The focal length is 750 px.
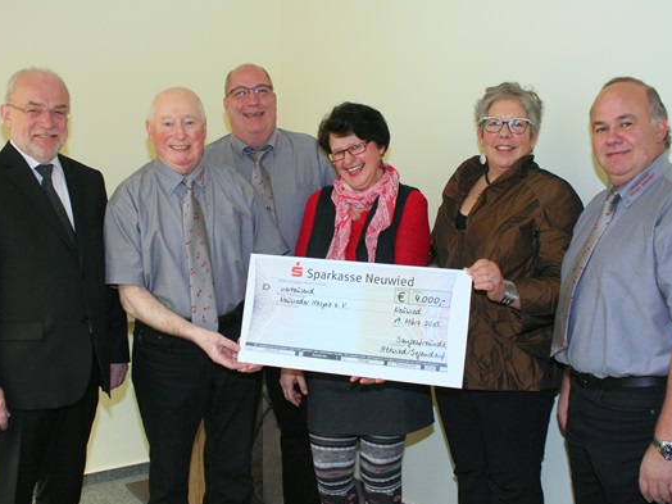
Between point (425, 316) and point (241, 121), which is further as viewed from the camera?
point (241, 121)

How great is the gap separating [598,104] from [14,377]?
6.54 feet

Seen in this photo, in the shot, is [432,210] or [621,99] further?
[432,210]

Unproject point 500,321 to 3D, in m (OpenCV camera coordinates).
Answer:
(0.54, 0.23, 2.45)

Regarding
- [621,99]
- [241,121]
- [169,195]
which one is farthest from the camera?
[241,121]

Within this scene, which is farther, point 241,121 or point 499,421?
point 241,121

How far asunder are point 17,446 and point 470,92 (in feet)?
7.27

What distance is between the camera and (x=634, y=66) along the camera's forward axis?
8.44 ft

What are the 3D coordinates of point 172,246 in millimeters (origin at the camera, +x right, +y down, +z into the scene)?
(-556, -17, 2538)

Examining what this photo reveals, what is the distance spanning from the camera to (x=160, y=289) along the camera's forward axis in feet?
8.36

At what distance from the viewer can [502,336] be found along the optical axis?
2453 mm

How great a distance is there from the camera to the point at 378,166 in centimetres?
268

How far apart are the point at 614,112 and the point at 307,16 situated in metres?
2.54

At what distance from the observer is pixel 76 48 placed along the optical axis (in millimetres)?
3803

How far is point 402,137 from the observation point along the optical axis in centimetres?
362

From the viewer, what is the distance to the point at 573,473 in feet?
7.68

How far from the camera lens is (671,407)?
197 centimetres

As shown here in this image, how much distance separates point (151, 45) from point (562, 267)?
105 inches

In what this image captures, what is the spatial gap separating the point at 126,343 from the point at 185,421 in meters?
0.39

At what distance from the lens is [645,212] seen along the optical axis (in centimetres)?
208

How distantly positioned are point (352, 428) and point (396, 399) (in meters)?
0.18

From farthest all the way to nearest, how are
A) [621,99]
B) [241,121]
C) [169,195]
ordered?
1. [241,121]
2. [169,195]
3. [621,99]

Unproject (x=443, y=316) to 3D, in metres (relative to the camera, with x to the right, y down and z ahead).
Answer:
(0.33, 0.20, 2.28)
